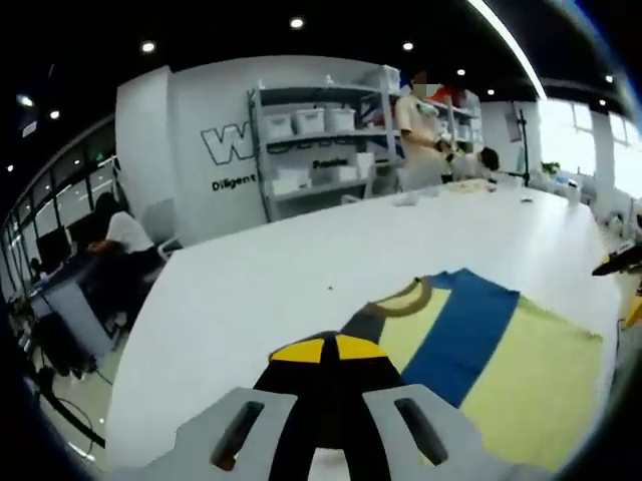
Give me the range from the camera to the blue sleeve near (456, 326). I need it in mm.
257

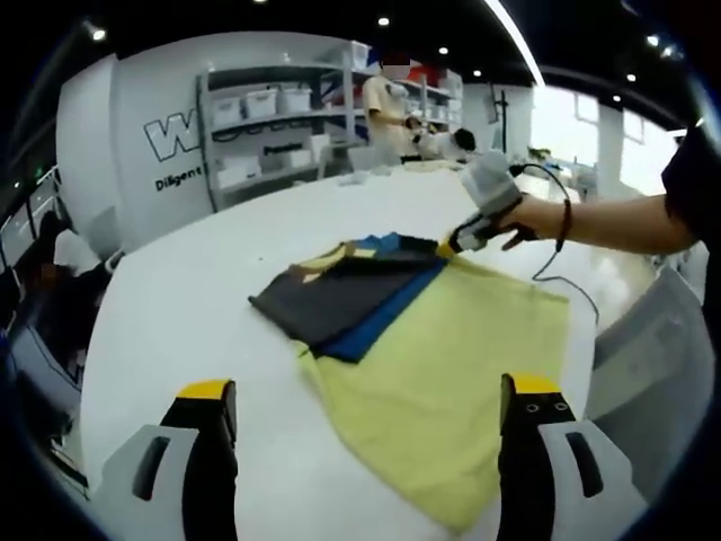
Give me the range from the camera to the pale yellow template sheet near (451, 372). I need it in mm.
230

